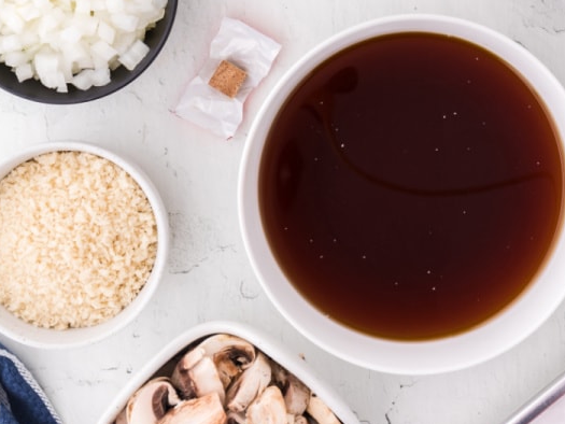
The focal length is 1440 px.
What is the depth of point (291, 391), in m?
0.64
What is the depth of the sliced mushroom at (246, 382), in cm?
63.2
